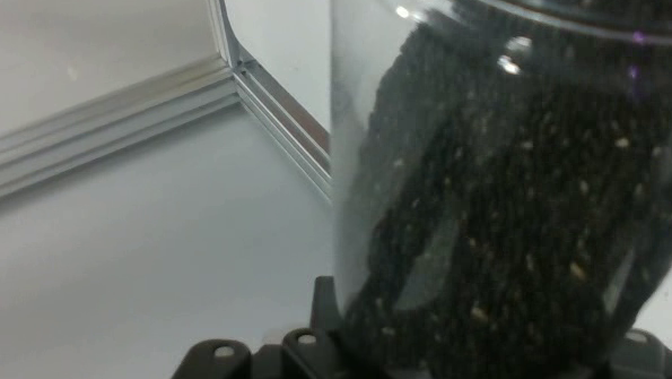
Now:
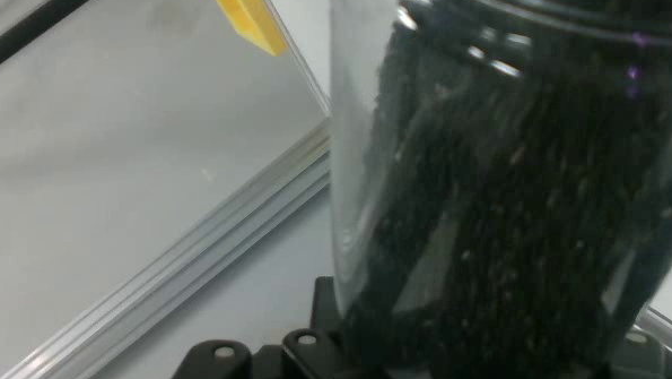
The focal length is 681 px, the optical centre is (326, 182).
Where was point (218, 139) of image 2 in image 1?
[94, 40]
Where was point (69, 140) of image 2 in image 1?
out of view
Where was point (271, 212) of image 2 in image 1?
[135, 126]
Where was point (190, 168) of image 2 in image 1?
[55, 59]
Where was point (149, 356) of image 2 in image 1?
out of view
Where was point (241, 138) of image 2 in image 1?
[118, 47]
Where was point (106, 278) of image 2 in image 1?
out of view
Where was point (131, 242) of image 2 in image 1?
out of view
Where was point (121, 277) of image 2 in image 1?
out of view
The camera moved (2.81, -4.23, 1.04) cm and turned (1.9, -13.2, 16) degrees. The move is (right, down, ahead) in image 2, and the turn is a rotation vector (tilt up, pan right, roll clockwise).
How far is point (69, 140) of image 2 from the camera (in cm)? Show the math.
In image 1: out of view, so can't triangulate
Depth ≈ 127.8 cm
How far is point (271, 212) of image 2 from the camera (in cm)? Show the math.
In image 1: (135, 126)
Lens distortion: small
Corrected for the turn = (135, 126) rotated by (-1.9, 13.2, -16) degrees = (290, 182)
Parallax in y = 182 - 212 = -30 px
Pixels from centre = 182 - 182 = 0 px
Depth = (focal length · move down - pixels from centre · move ahead) / parallax = (681 · (-4.23) - 0 · 1.04) / (-30) = (-2880.63 - 0) / (-30) = -2880.63 / (-30) = 96.0 cm
